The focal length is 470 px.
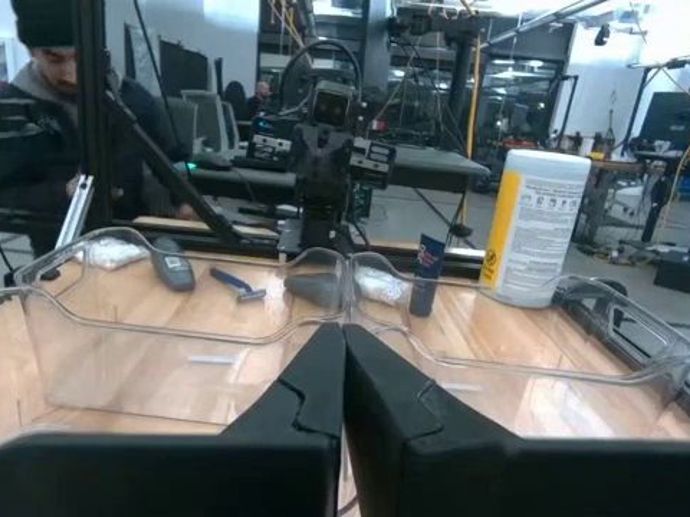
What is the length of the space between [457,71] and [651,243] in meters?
3.775

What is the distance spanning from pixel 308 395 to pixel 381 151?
0.549 m

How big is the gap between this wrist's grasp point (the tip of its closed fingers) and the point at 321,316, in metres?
0.465

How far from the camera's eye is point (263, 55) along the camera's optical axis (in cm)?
474.1

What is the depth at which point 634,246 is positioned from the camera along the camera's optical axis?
14.163 feet

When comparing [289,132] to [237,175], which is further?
[237,175]

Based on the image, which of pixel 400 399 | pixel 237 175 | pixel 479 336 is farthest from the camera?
pixel 237 175

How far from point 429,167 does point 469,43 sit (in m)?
0.537

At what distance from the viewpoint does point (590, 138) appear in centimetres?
474.9

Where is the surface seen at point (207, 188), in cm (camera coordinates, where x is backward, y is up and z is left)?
(-115.0, 17.5, 34.7)

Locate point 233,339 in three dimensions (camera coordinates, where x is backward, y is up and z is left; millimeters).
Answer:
(-329, -59, 81)

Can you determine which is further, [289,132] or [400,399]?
[289,132]

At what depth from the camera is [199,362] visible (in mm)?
335

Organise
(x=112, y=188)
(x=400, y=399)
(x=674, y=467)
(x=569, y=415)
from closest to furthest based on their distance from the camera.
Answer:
(x=674, y=467)
(x=400, y=399)
(x=569, y=415)
(x=112, y=188)

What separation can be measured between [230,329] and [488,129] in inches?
200.16

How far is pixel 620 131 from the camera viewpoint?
4.862 m

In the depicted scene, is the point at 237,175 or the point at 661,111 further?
the point at 661,111

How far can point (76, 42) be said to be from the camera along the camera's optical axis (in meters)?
0.652

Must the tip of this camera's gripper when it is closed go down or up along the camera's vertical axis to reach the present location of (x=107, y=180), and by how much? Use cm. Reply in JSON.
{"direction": "up", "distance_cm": 14.4}

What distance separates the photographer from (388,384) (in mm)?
75

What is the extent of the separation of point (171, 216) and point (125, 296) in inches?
13.77

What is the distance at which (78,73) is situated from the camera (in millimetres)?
664

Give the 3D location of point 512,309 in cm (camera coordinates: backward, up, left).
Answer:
(-67.8, -7.2, -23.3)

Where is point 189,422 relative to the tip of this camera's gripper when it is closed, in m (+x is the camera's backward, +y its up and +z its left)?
(-0.250, -0.112, 0.125)

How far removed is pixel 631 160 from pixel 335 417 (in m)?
5.270

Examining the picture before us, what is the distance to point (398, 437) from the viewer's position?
63mm

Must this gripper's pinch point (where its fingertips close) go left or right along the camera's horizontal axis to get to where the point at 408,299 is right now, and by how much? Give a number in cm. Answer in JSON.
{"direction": "right", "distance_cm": 8.3}
